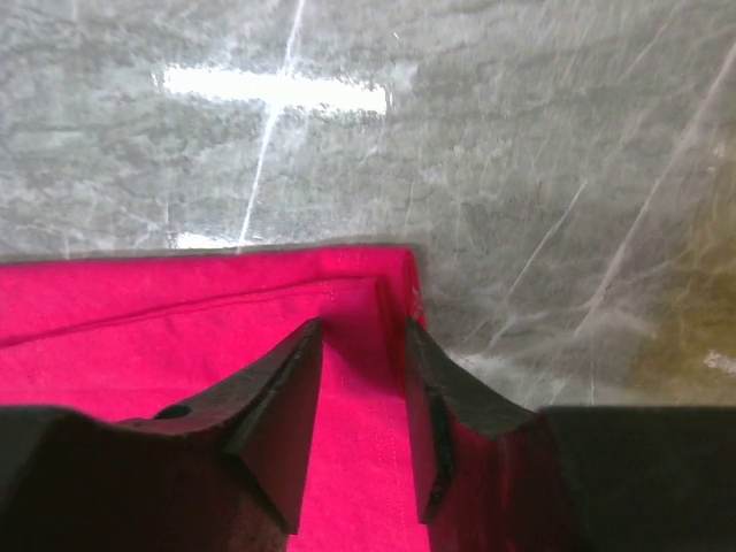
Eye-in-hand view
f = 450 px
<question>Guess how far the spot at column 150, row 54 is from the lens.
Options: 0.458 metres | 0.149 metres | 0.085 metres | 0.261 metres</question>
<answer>0.149 metres</answer>
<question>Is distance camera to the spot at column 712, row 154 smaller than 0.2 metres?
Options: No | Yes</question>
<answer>Yes</answer>
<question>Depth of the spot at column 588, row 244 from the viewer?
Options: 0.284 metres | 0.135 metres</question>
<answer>0.135 metres</answer>
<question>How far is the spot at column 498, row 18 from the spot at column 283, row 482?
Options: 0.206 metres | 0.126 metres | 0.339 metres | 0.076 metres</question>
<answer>0.126 metres</answer>
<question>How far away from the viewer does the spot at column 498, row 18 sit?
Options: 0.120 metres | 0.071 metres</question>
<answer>0.120 metres</answer>
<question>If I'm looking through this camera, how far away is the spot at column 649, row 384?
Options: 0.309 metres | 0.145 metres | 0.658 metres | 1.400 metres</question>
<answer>0.145 metres</answer>
